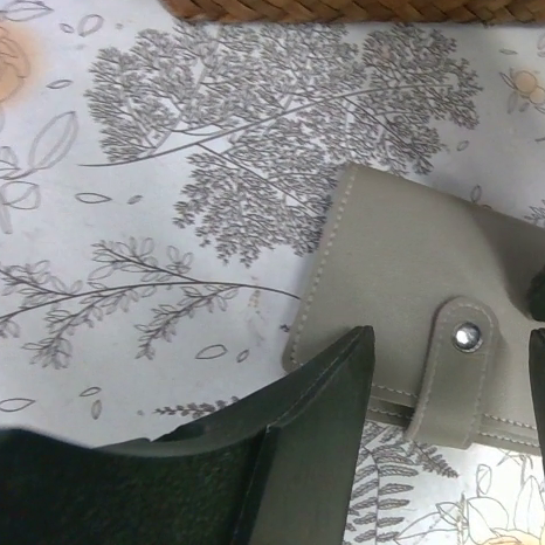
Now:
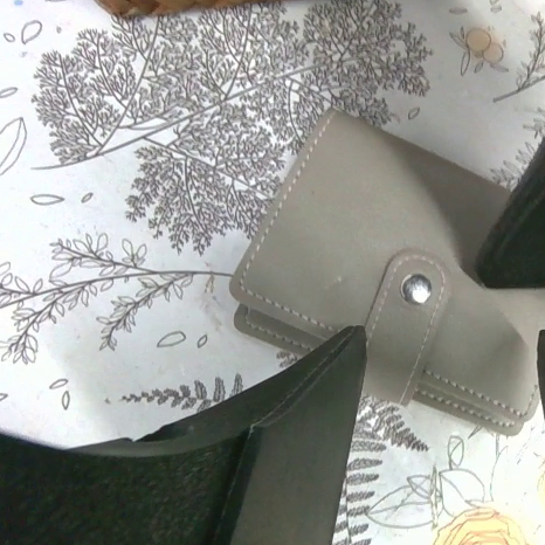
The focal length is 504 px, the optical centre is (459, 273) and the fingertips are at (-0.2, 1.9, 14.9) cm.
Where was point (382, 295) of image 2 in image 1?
[436, 343]
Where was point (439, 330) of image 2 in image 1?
[489, 374]
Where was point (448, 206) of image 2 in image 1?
[498, 240]
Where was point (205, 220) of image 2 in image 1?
[254, 233]
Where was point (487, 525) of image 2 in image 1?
out of view
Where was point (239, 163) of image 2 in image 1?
[291, 178]
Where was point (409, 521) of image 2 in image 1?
out of view
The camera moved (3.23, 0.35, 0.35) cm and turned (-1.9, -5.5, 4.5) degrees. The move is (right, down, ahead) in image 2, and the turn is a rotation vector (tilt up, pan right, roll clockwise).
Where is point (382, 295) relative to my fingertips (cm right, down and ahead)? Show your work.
Match in image 1: (436, 343)
Lens distortion: small
With the camera's turn undone = (436, 343) rotated by (1.9, 5.5, -4.5) degrees = (489, 326)
Disparity in x = 489 − 382 = 107 px
Pixels from centre = 489 − 459 = 30 px
Depth = (focal length × move right − pixels from centre × move ahead) ÷ disparity = (504 × 3.23 − 30 × 0.35) ÷ 107 = (1627.92 − 10.5) ÷ 107 = 1617.42 ÷ 107 = 15.1 cm
Right of the camera = (x − centre x) × depth ÷ focal length = (382 − 459) × 15.1 ÷ 504 = -2.3 cm
Down from the camera = (y − centre y) × depth ÷ focal length = (295 − 273) × 15.1 ÷ 504 = 0.7 cm
Offset = (right, down, depth) − fingertips = (-2.3, 0.7, 15.1) − (-0.2, 1.9, 14.9) = (-2.1, -1.2, 0.2) cm
Between the fingers? maybe
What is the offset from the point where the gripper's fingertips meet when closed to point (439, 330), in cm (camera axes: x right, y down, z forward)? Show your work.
Match in image 1: (489, 374)
Lens distortion: small
With the camera's turn undone = (489, 374) rotated by (1.9, 5.5, -4.5) degrees = (545, 353)
Disparity in x = 545 − 439 = 106 px
Pixels from centre = 545 − 459 = 86 px
Depth = (focal length × move right − pixels from centre × move ahead) ÷ disparity = (504 × 3.23 − 86 × 0.35) ÷ 106 = (1627.92 − 30.1) ÷ 106 = 1597.82 ÷ 106 = 15.1 cm
Right of the camera = (x − centre x) × depth ÷ focal length = (439 − 459) × 15.1 ÷ 504 = -0.6 cm
Down from the camera = (y − centre y) × depth ÷ focal length = (330 − 273) × 15.1 ÷ 504 = 1.7 cm
Offset = (right, down, depth) − fingertips = (-0.6, 1.7, 15.1) − (-0.2, 1.9, 14.9) = (-0.4, -0.2, 0.2) cm
Between the fingers? yes
